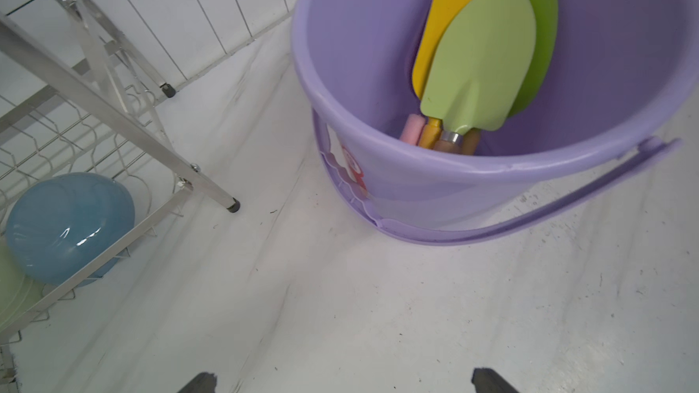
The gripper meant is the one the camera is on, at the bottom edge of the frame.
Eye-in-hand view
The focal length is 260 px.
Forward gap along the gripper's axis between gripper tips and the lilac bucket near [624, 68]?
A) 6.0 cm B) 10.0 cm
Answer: B
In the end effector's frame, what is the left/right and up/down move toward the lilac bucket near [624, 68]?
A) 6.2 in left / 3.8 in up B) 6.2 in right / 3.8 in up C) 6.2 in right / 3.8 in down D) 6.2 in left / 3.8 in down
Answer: B
